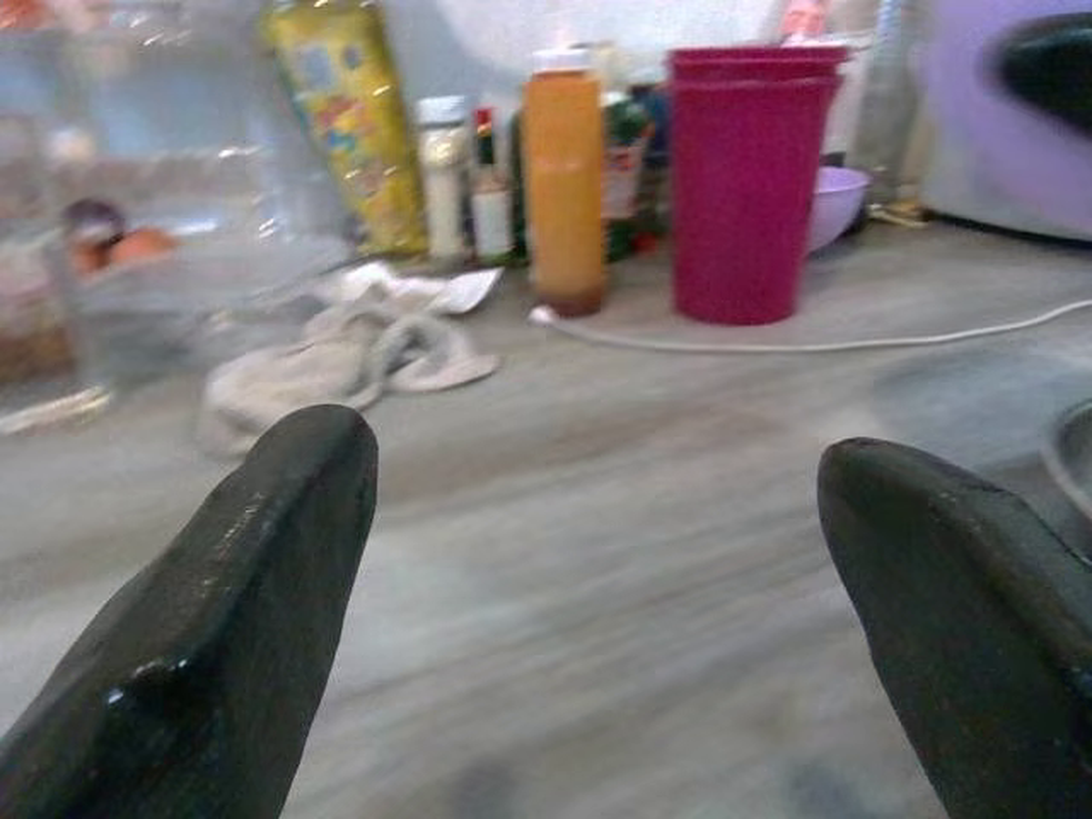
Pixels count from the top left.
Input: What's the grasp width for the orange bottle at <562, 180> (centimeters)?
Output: It measures about 5.1 centimeters.
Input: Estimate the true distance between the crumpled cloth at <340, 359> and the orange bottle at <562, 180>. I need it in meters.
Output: roughly 0.181 meters
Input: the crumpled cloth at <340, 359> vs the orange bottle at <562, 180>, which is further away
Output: The orange bottle lies farther out.
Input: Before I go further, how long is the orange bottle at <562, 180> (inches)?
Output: It's 6.3 inches long.
